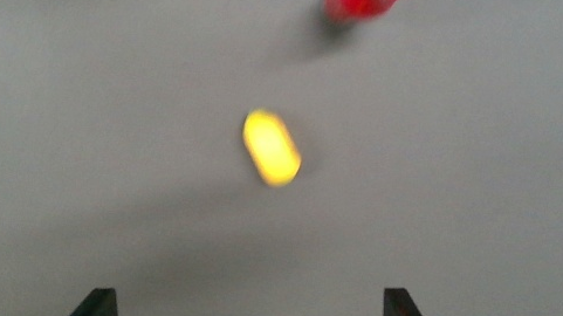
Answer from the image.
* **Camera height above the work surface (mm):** 515
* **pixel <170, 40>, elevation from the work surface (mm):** 0
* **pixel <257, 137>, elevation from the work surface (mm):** 34
